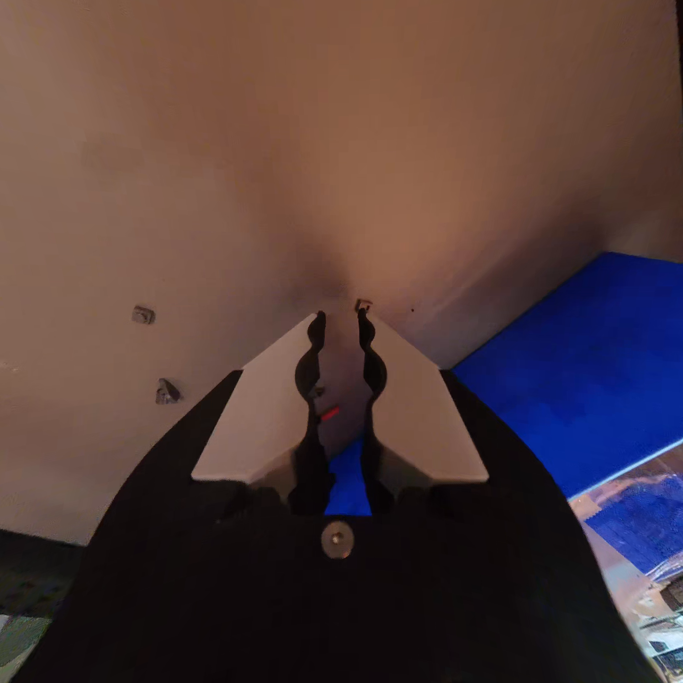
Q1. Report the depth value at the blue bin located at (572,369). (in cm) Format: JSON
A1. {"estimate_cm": 14.6}

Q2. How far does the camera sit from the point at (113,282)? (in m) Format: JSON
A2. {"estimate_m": 0.141}

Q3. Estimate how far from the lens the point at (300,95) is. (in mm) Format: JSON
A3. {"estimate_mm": 116}

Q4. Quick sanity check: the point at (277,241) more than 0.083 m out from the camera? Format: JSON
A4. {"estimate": true}

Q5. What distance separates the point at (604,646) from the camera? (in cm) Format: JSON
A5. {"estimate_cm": 4.1}

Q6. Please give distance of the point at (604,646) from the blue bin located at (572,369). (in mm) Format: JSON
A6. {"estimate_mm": 136}

